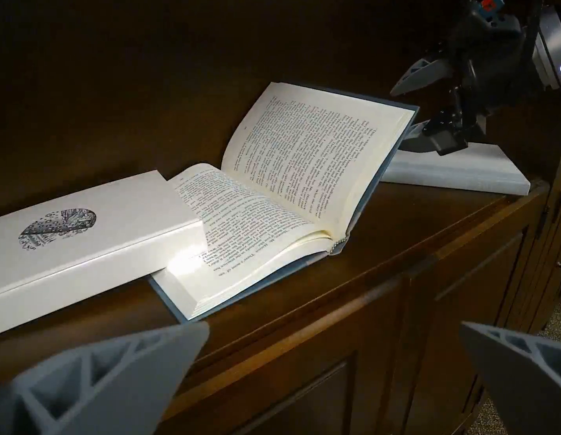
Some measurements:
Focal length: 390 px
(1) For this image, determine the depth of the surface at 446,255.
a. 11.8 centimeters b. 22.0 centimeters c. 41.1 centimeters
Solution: c
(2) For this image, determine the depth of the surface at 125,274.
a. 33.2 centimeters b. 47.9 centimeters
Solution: a
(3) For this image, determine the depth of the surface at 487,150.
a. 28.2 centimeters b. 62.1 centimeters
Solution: b
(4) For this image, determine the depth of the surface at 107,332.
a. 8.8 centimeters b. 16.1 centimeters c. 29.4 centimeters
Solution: c
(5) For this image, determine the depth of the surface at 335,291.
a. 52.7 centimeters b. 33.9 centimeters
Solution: b
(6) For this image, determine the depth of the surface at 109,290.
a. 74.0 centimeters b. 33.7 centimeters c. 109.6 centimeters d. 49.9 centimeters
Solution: b
